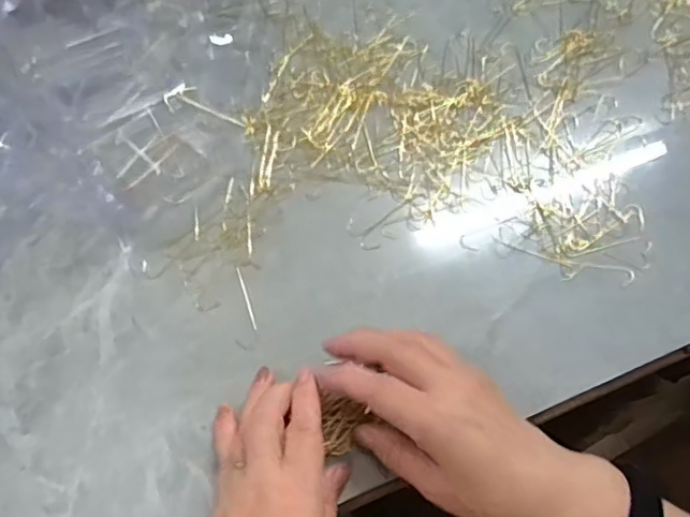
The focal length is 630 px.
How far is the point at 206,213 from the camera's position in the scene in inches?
18.08

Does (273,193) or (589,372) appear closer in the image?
(589,372)

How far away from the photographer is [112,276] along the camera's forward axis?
43.9 centimetres

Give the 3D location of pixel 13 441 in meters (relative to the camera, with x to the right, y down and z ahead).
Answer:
(-0.197, 0.111, 0.387)

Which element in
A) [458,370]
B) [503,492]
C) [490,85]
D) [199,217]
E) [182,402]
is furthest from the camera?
[490,85]

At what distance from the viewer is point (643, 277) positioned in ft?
1.404

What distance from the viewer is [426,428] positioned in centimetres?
32.1

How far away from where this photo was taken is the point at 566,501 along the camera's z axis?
0.309 m

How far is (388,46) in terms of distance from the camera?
531 millimetres

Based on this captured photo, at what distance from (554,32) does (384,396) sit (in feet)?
1.219

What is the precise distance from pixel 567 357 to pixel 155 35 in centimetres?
39.0

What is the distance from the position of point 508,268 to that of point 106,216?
283mm

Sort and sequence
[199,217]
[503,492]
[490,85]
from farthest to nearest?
[490,85] > [199,217] > [503,492]

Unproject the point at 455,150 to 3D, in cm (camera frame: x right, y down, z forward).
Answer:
(8.5, -8.0, 47.9)

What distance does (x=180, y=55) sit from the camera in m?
0.515

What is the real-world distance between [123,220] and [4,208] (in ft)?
0.268

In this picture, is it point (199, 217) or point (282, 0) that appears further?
point (282, 0)

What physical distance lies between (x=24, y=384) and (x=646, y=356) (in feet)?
1.313

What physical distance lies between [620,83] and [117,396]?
448 millimetres

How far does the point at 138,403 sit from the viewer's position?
395mm

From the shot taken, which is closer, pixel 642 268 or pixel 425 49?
pixel 642 268

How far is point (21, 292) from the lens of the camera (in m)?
0.437

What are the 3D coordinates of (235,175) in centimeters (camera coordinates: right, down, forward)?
(-7.8, -5.9, 47.3)
